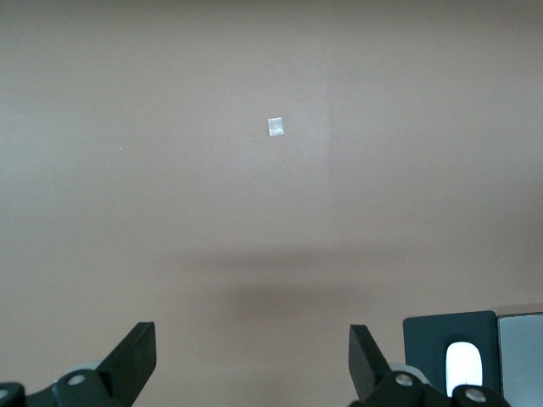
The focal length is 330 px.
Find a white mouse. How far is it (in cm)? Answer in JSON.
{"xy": [462, 362], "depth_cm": 57.3}
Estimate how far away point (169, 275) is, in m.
0.603
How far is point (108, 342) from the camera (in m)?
0.621
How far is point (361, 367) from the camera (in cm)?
12.8
